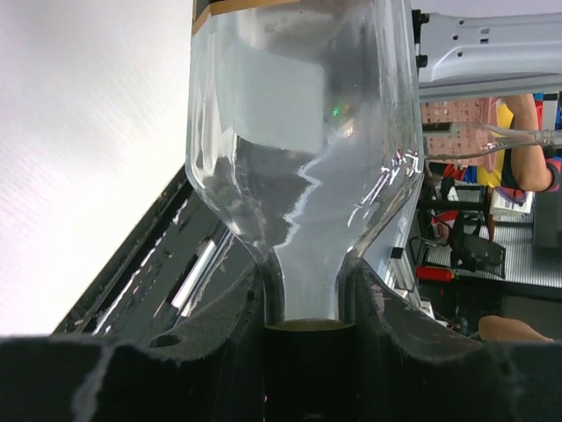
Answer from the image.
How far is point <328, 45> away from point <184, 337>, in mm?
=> The distance is about 79 millimeters.
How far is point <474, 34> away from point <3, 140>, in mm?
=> The distance is about 420 millimeters.
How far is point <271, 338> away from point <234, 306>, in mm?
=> The distance is about 19 millimeters.
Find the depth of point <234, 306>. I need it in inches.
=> That's 3.7 inches.
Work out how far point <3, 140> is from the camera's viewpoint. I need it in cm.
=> I'd say 23.5 centimeters.
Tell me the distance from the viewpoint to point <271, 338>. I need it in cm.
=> Estimated at 10.5 centimeters.
